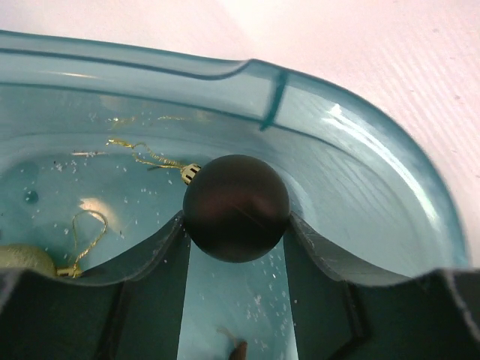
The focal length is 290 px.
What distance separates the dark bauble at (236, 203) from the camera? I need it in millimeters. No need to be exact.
117 mm
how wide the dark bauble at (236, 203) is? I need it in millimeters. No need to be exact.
46 mm
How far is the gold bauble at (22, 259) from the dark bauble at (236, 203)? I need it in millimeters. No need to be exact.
110 mm
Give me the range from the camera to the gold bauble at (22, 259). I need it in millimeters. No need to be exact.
140 mm
